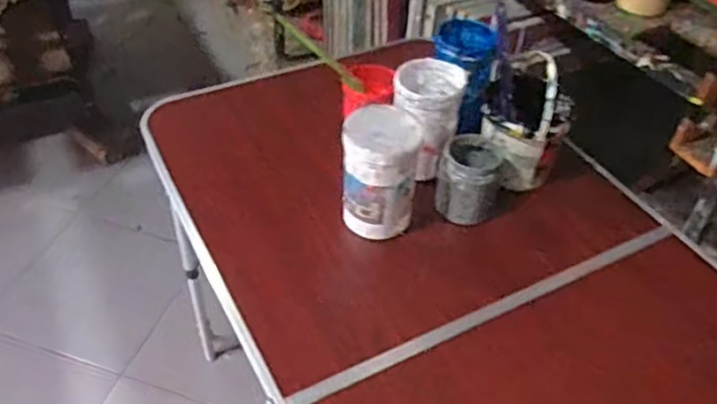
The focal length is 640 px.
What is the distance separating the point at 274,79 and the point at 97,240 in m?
0.827

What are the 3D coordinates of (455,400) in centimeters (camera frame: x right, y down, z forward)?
(10.6, 21.6, 70.3)

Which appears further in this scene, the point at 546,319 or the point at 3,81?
the point at 3,81

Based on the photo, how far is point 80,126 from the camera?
2.084 meters

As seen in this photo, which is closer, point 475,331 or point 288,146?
point 475,331

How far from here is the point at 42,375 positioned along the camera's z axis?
1.479 meters

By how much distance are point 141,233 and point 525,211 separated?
1.090 m

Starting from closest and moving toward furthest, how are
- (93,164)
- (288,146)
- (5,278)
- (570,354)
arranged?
1. (570,354)
2. (288,146)
3. (5,278)
4. (93,164)

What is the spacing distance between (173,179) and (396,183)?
334 mm

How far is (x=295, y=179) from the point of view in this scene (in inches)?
38.44

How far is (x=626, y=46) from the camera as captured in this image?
44.33 inches

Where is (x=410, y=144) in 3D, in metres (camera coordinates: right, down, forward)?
(0.061, -0.067, 0.756)

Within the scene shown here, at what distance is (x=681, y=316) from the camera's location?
0.776m

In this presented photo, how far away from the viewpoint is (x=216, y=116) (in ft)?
3.340

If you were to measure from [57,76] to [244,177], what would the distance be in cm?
125.8

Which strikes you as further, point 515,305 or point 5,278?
point 5,278

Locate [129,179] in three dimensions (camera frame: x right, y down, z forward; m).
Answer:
(-0.620, -0.061, 1.744)

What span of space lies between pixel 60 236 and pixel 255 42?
960 millimetres

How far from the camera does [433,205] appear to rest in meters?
0.922

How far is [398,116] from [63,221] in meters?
1.238

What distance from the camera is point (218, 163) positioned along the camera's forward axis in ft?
3.135

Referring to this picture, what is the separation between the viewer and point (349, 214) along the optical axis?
0.840m

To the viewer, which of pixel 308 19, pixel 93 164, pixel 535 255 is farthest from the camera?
pixel 308 19
